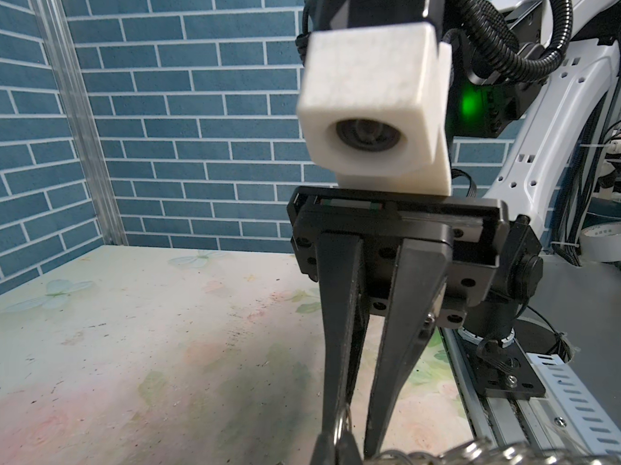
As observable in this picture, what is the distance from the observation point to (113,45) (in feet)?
2.229

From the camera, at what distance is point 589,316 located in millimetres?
425

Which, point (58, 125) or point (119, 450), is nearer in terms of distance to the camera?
point (119, 450)

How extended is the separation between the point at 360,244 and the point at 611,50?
36.3 centimetres

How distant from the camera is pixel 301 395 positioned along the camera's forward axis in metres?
0.320

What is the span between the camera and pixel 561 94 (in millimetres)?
313

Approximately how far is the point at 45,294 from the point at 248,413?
17.86 inches

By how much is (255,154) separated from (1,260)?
0.474m

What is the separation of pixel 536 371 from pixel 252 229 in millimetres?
589

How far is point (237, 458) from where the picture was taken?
0.260 m

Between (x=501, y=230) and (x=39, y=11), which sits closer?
(x=501, y=230)

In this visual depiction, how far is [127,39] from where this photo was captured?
2.199 feet

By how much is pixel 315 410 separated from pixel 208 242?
1.806ft

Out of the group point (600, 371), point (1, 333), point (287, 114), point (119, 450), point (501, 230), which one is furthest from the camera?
point (287, 114)

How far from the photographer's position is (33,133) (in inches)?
25.40

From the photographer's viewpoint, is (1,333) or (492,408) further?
(1,333)

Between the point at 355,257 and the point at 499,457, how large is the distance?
7.5cm

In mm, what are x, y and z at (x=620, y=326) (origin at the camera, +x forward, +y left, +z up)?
(399, -441, -124)

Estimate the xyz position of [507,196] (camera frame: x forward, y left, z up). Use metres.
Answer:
(0.319, -0.209, 0.035)

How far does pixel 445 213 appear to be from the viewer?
126mm

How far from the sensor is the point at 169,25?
2.122 feet

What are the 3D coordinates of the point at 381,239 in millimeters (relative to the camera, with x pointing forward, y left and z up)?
(123, -29, -4)

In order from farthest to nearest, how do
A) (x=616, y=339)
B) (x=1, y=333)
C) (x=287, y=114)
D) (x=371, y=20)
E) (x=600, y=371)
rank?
(x=287, y=114) → (x=1, y=333) → (x=616, y=339) → (x=600, y=371) → (x=371, y=20)
